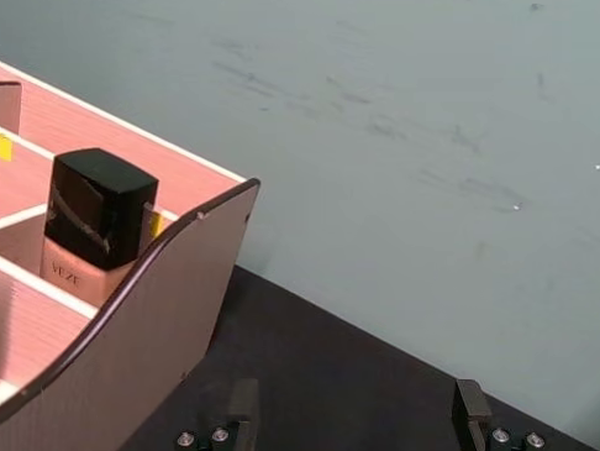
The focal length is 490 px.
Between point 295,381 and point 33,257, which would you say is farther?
point 295,381

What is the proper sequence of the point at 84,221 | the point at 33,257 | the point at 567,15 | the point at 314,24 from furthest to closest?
the point at 314,24 → the point at 567,15 → the point at 33,257 → the point at 84,221

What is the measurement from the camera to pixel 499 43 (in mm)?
334

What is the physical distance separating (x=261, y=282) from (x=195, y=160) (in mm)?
183

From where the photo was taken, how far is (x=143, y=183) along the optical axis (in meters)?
0.213

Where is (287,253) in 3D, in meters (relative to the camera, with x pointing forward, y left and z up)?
(0.448, 0.011, -0.026)

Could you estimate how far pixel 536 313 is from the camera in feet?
1.254

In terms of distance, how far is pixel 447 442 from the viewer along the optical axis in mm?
335

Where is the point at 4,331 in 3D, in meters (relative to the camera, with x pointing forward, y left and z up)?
(0.212, 0.125, -0.045)

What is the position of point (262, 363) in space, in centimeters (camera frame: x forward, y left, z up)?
(34.8, 2.7, -9.9)

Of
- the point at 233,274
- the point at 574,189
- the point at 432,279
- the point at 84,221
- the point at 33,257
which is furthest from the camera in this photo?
the point at 233,274

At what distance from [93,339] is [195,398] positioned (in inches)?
5.46

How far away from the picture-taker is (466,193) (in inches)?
14.71

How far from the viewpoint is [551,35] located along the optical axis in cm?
32.1

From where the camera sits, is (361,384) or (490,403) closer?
(361,384)

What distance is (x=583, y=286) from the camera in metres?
0.362

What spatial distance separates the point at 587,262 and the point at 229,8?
0.345m

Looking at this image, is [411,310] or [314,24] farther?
[411,310]

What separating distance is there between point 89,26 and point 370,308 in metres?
0.356

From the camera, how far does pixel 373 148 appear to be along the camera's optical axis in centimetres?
38.9

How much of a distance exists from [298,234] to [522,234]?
189 mm

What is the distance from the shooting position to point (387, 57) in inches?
14.35

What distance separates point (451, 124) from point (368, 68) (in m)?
0.076
